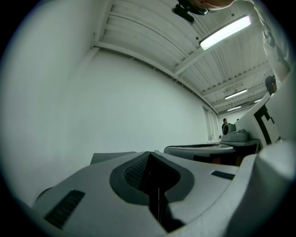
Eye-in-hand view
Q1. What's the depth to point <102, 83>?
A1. 826 mm.

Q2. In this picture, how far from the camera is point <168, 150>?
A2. 113 mm.

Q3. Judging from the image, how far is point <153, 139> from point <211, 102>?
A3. 4469 mm.

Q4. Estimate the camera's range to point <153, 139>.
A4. 1059 mm.

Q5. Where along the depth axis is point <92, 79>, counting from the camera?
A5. 758 mm.

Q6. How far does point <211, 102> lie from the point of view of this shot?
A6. 3318 mm.

